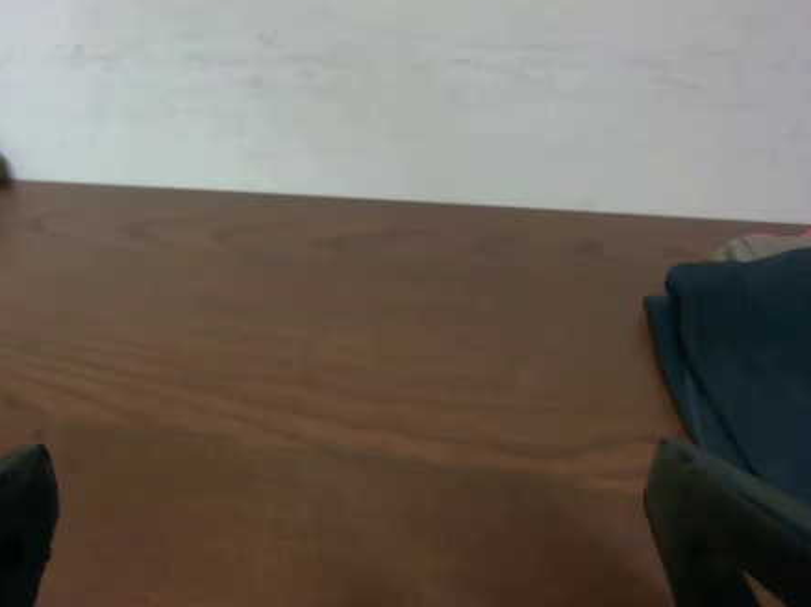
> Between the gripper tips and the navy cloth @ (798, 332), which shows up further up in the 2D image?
In the 2D image, the navy cloth @ (798, 332) appears further up.
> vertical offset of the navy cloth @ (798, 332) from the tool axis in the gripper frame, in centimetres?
Shift 11.0 centimetres down.
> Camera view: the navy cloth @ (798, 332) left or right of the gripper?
Right.
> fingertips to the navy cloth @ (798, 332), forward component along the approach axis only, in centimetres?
The navy cloth @ (798, 332): 24.0 centimetres.
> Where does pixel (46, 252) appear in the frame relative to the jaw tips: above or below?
In the frame, pixel (46, 252) is above the jaw tips.
